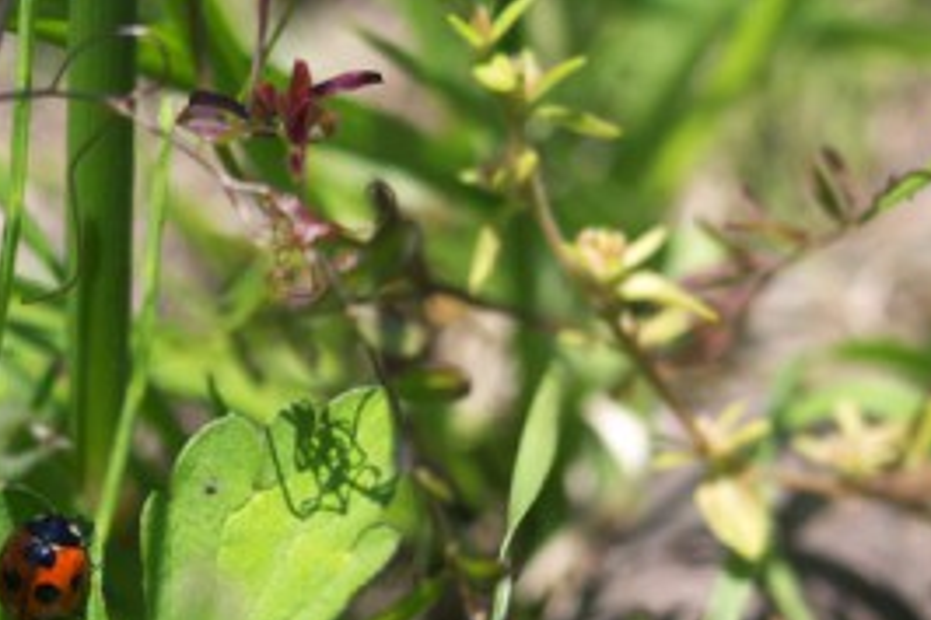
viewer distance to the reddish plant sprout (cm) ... 21
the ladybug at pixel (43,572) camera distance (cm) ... 19
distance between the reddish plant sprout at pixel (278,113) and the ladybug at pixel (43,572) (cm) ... 4
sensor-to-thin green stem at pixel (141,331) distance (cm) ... 21
